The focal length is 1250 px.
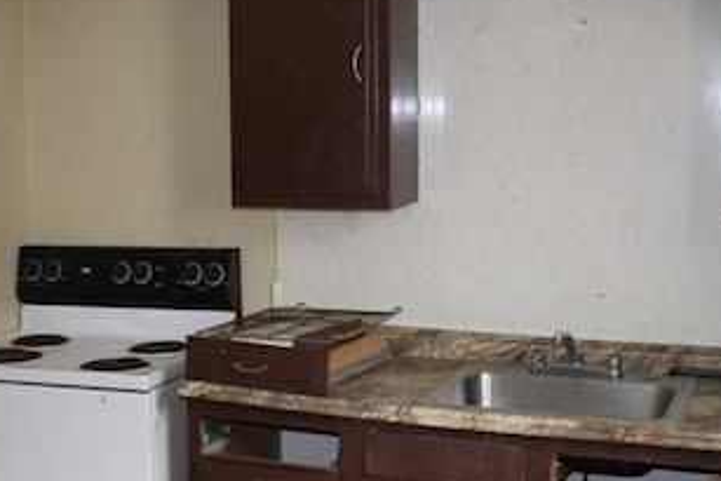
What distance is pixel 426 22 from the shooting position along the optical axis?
3.55 m

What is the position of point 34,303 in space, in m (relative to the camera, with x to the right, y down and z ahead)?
(-1.03, 0.20, 3.90)

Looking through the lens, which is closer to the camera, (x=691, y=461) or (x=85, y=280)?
(x=691, y=461)

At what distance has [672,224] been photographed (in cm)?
338

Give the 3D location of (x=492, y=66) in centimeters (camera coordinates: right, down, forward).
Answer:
(36, -48, 350)

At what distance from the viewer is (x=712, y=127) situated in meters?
3.33

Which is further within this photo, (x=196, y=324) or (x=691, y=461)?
(x=196, y=324)

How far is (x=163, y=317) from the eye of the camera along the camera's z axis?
379 cm

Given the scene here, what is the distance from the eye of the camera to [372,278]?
367cm

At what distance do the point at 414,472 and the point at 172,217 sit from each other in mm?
1263

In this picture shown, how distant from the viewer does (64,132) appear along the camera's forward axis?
3.92 meters

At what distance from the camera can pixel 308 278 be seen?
373 cm

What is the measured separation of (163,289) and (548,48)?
133cm

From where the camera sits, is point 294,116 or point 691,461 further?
point 294,116

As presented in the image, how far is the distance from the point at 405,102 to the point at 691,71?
29.4 inches

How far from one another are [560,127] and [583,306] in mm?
489

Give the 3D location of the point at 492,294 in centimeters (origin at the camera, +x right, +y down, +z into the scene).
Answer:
(37, 15, 355)

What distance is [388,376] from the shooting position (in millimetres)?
3310

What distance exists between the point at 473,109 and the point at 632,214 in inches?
20.5

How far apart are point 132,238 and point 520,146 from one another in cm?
124

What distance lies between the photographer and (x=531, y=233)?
350 cm
